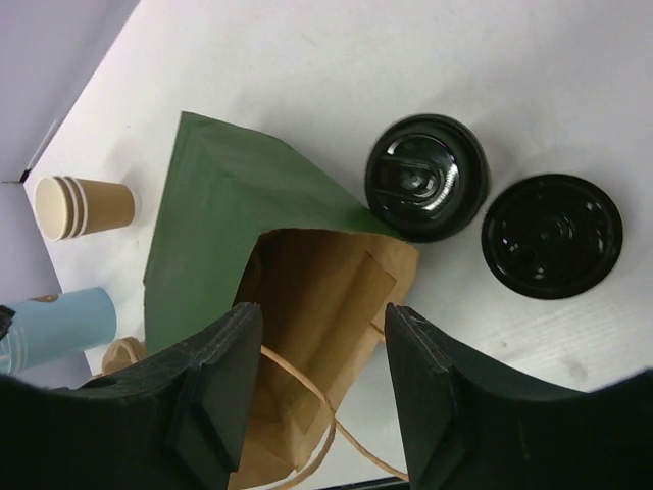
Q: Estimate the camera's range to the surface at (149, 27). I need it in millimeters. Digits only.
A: 563
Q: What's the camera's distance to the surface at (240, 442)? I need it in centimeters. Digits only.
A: 11.4
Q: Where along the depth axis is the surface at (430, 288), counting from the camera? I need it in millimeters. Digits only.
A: 378
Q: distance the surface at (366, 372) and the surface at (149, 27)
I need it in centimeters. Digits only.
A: 54.9
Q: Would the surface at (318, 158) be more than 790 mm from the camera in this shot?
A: nope
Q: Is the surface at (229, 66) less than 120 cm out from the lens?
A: yep
